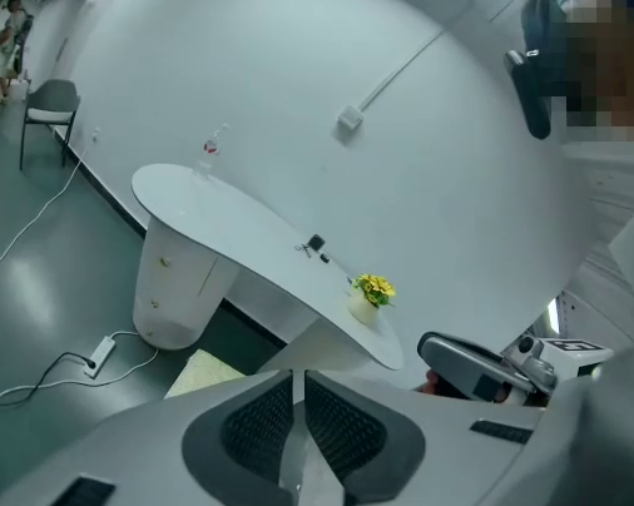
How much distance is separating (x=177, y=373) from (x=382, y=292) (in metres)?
0.956

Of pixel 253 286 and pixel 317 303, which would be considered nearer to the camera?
pixel 317 303

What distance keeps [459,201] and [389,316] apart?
0.686 metres

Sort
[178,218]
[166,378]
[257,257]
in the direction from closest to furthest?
1. [178,218]
2. [257,257]
3. [166,378]

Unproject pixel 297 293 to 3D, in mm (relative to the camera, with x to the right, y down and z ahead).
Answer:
(-51, 107, 485)

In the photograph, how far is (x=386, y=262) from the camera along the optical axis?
0.897 meters

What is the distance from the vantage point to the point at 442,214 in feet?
2.633

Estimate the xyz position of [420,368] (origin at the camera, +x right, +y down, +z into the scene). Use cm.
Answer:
(70.9, 76.7, 105.2)

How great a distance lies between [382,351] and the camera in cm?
55.5

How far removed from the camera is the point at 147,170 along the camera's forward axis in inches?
16.87

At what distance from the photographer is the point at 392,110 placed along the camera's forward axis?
2.329 feet

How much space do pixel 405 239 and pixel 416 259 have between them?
0.120 metres

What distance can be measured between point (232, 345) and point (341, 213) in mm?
943

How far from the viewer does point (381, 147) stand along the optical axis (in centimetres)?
76.2

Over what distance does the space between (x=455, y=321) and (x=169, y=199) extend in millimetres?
1411

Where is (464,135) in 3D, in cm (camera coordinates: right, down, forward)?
(67.3, -55.4, 68.8)

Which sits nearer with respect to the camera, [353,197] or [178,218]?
[178,218]

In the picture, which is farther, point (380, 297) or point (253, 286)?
point (253, 286)

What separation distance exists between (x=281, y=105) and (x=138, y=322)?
1158 millimetres

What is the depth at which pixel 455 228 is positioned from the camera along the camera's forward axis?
809mm

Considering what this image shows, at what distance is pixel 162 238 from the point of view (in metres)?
0.432

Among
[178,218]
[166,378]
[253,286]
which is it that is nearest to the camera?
[178,218]

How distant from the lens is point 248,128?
79.5 cm
